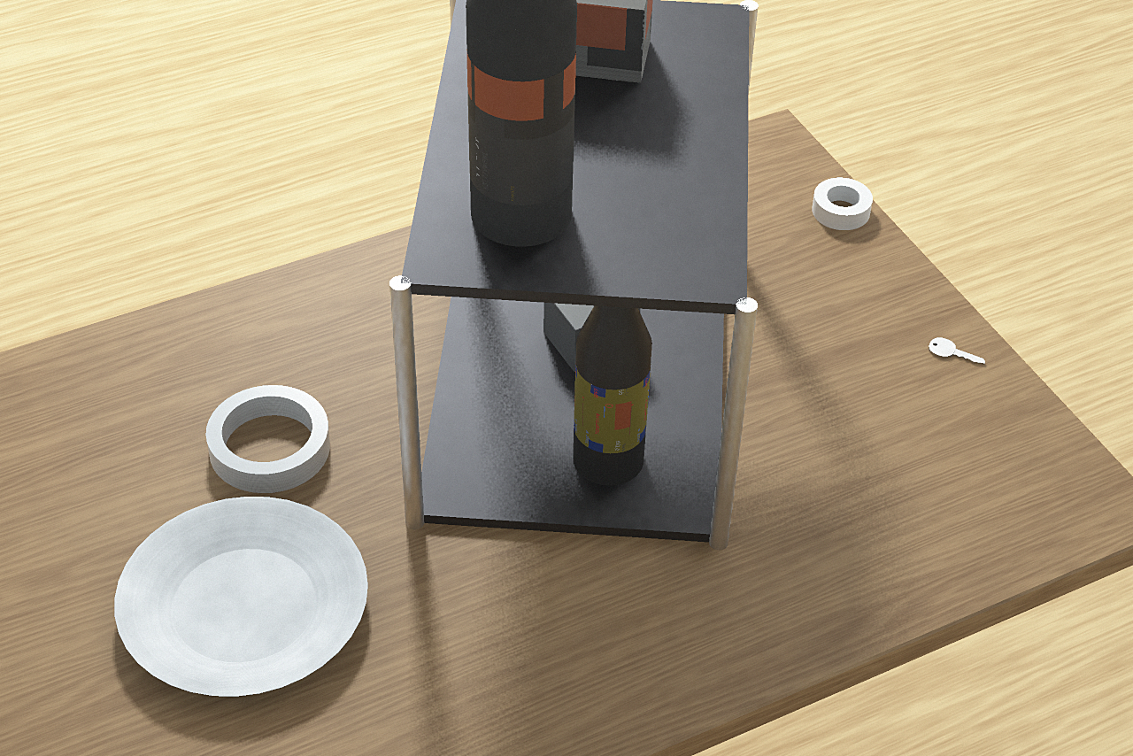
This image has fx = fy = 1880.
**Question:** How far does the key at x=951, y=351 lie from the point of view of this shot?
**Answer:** I'd estimate 170 cm.

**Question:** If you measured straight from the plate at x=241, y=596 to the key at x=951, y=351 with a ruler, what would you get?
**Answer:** It's about 67 cm.

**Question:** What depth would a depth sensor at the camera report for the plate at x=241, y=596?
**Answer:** I'd estimate 149 cm.

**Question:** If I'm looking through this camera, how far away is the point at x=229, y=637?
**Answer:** About 146 cm.

